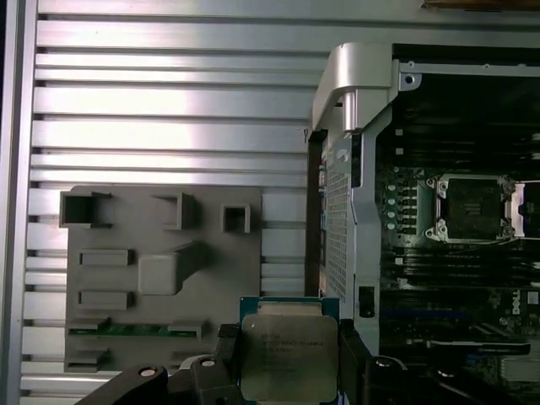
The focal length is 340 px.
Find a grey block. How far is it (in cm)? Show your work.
Pixel: (90, 256)
Edges: (79, 257), (132, 257)
Apparent span = 132 - 79 = 53 px
Real span ≈ 5.8 cm
Distance = focal length × real span / apparent span = 340 × 5.8 / 53 = 37.2 cm
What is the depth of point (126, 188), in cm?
38.0
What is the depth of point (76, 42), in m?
0.393
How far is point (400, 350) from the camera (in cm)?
29.8
